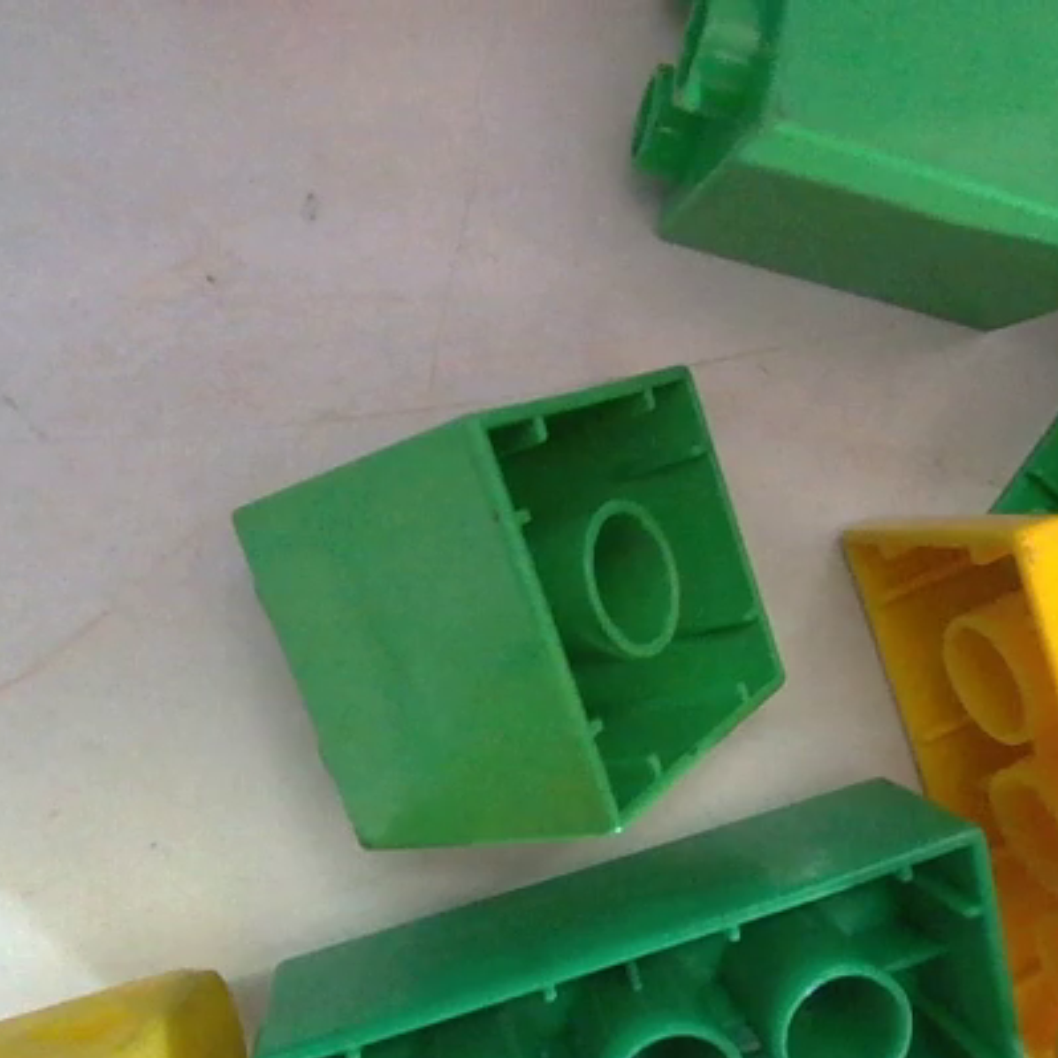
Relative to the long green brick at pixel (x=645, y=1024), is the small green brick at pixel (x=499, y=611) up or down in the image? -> up
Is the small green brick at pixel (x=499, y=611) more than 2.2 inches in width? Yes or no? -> No
